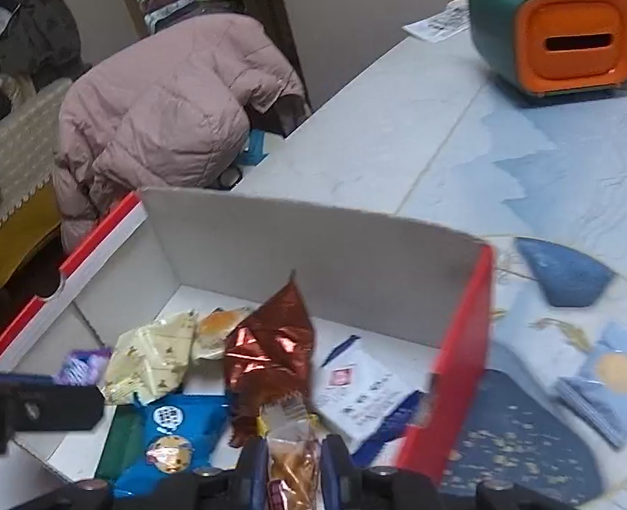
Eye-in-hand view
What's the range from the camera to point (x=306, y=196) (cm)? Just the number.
54.1
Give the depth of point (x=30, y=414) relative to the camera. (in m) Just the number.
0.146
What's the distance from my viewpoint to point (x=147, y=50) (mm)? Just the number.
1055
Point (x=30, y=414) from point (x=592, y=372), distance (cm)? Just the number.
32.1
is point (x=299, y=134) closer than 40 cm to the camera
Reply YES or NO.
NO.
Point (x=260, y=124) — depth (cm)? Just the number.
122.0
